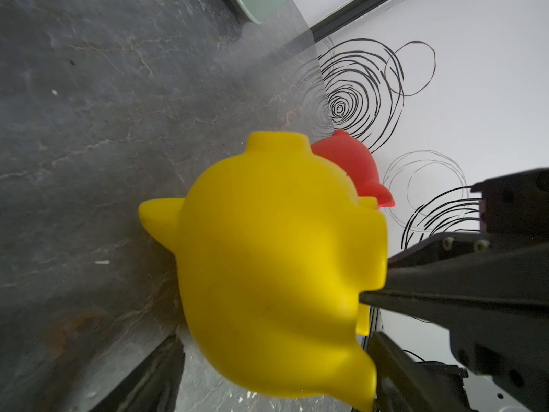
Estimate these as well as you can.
How far away does the surface at (195, 396) sit from the point where this was shot, in m? No need to be exact.
Approx. 0.13 meters.
How far away does the surface at (212, 153) sit from the point where this was shot, in m? No need to be exact.
Approx. 0.18 meters.
How far away does the surface at (431, 172) sit from the point where this was shot, in m? No need to be exact.
Approx. 0.60 meters.
How far away does the surface at (276, 266) sit from the point where this was shot, in m? No need to be exact.
Approx. 0.08 meters.
How far away does the surface at (480, 167) sit from the point where this was shot, in m? No need to be exact.
Approx. 0.55 meters.
How far away does the surface at (12, 233) sit from the point where this was shot, in m? No need to be exact.
Approx. 0.08 meters.
How far away does the surface at (411, 181) sit from the point where this was shot, in m? No need to be exact.
Approx. 0.62 meters.
How far are the surface at (212, 153) and the surface at (431, 172) from each other, in m? No need to be exact.
Approx. 0.62 meters.
